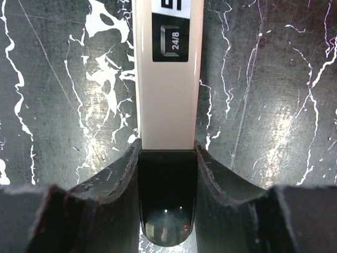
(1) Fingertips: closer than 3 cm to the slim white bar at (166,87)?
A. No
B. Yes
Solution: A
